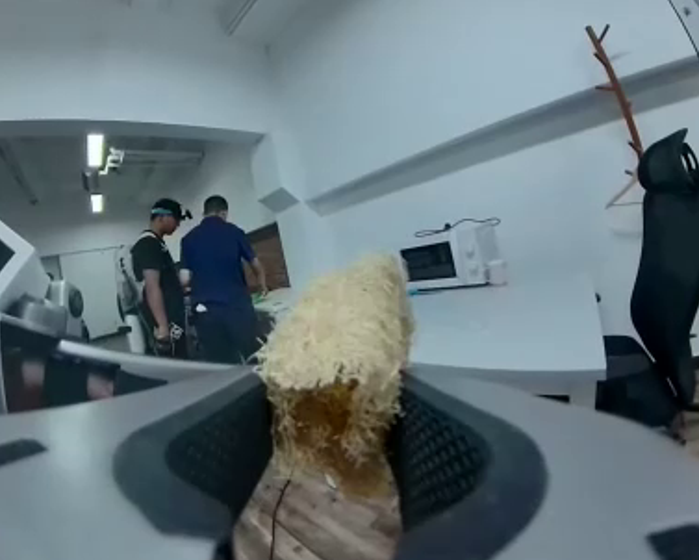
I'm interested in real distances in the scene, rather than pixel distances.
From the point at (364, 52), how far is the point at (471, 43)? approx. 75.4 cm
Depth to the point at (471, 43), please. approx. 111.7 cm
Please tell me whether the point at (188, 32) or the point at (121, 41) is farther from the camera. the point at (188, 32)
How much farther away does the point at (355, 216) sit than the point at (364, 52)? approx. 59.4 cm
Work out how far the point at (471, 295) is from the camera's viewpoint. approx. 106.8 cm
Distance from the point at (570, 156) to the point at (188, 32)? approx. 283.4 cm
